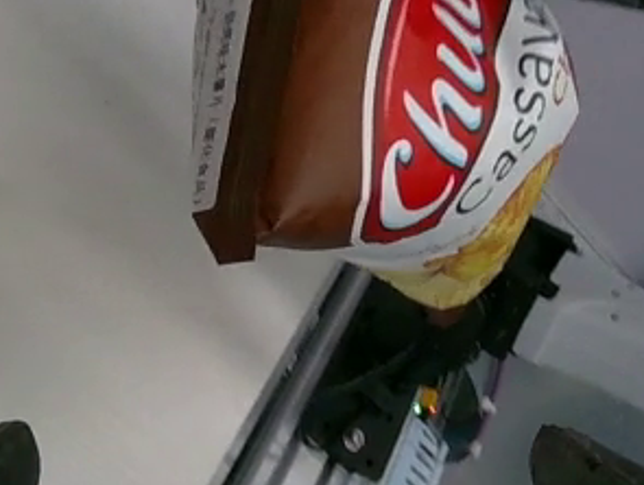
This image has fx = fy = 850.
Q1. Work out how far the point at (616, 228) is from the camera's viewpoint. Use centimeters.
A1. 86.8 cm

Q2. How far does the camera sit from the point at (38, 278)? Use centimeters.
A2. 46.5 cm

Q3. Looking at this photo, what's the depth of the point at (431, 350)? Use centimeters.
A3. 54.4 cm

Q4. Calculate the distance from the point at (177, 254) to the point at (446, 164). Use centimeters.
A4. 30.4 cm

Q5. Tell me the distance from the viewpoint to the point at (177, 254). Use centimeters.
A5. 53.2 cm

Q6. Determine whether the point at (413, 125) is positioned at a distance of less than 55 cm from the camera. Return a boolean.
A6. True

